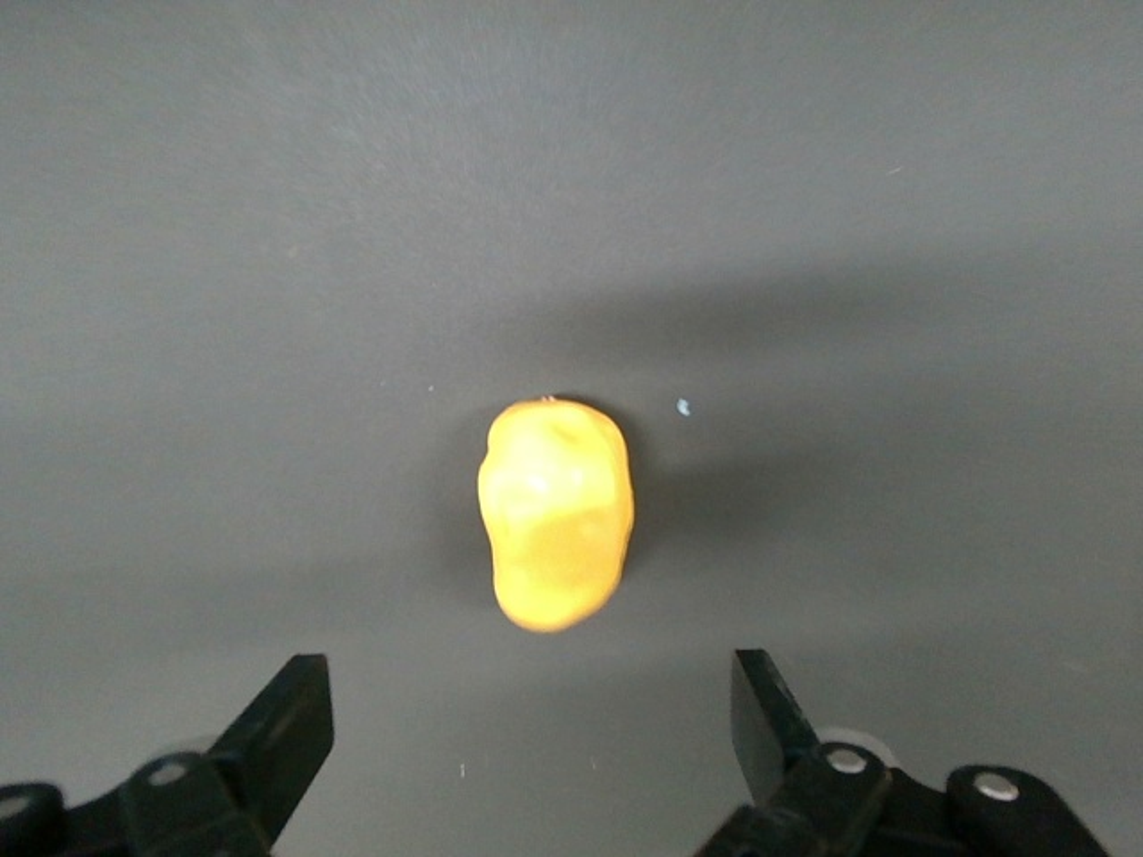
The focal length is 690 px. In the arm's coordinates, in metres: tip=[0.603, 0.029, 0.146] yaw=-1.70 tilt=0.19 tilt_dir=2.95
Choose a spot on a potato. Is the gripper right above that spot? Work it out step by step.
Potato: pixel (556, 515)
Going straight down, the gripper lands at: (551, 539)
Gap right in the picture ≈ 0.002 m
Gap up in the picture ≈ 0.009 m
Picture right, in the arm's axes = (cos(yaw), sin(yaw)) = (cos(-1.70), sin(-1.70)) = (-0.129, -0.992)
Picture up, in the arm's axes = (-sin(yaw), cos(yaw)) = (0.992, -0.129)
Move = gap right × picture right + gap up × picture up = 0.002 × (-0.129, -0.992) + 0.009 × (0.992, -0.129) = (0.009, -0.003) m
Target = tip + move = (0.603, 0.029) + (0.009, -0.003) = (0.612, 0.026) m
Distance to move = √(0.009² + (-0.003)²) = 0.009 m
Lined up (within 0.02 m)? 0.009 < 0.02, so yes
